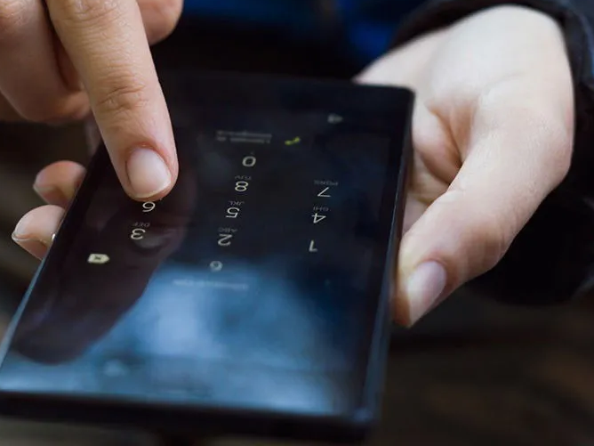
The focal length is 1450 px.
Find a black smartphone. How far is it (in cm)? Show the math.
Location: (224, 271)
Opposite edges: (40, 418), (412, 104)
Span in pixels = sqrt((412 - 40)^2 + (418 - 104)^2) = 487 px
Physical span: about 9.3 cm
Depth = focal length * physical span / span in pixels = 1450 * 9.3 / 487 = 27.7 cm
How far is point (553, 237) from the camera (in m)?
0.321
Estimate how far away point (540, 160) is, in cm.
28.9
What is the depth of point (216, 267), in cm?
28.1
